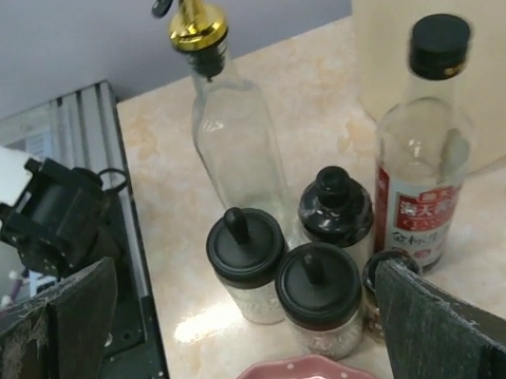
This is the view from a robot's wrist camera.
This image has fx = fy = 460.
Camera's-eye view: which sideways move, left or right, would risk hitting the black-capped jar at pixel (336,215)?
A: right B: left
A
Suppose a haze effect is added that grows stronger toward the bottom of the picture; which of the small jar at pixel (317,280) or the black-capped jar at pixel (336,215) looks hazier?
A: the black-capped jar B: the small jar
B
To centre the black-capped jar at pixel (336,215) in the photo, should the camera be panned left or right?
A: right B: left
A
